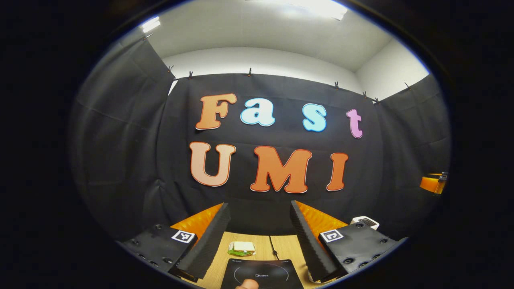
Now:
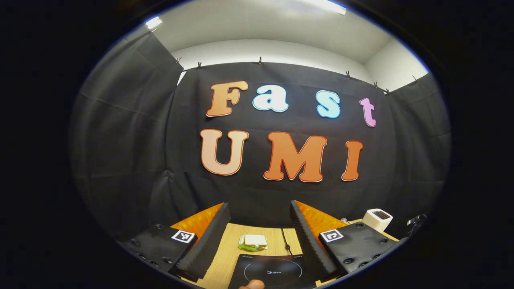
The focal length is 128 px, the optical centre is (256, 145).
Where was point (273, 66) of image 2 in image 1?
[262, 78]
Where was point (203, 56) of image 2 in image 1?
[195, 65]
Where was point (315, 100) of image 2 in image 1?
[301, 114]
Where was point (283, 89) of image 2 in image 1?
[271, 102]
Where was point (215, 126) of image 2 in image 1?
[204, 139]
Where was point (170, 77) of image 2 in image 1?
[162, 86]
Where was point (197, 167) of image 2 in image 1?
[187, 178]
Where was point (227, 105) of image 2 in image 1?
[215, 119]
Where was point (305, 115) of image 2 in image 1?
[291, 129]
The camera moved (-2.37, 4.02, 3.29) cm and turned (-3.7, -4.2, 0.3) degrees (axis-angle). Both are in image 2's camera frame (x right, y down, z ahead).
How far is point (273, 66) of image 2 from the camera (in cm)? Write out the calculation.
In image 1: (262, 78)
Lens distortion: too large to triangulate
Estimated depth ≈ 82.8 cm
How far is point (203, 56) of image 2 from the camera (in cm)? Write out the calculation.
In image 1: (195, 65)
Lens distortion: too large to triangulate
Estimated depth ≈ 104.7 cm
